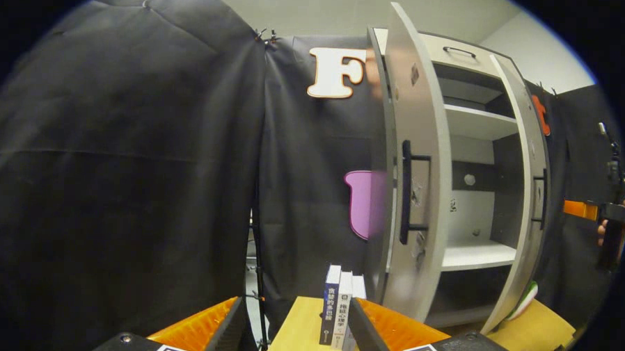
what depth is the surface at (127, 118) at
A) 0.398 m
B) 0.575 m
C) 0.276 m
C
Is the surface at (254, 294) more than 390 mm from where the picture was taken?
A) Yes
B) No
A
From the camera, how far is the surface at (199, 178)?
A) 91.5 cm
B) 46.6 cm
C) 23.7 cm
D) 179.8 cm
B
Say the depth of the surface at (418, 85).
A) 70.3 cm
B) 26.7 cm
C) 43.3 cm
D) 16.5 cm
B
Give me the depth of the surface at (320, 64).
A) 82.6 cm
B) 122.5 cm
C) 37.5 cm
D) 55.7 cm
A
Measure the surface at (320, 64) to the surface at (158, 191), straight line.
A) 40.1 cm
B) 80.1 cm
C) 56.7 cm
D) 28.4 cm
B
